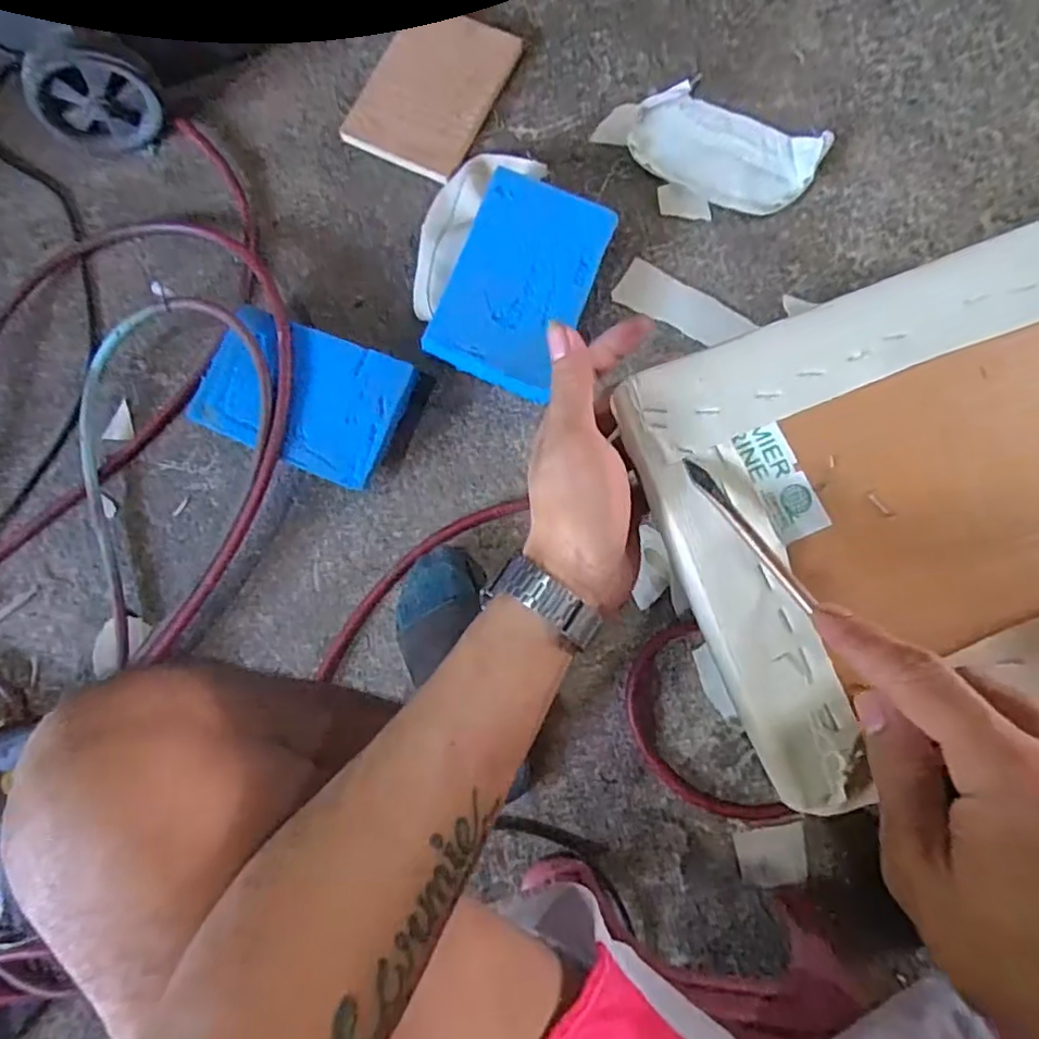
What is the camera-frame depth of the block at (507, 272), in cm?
67.3
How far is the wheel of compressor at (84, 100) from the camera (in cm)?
72.2
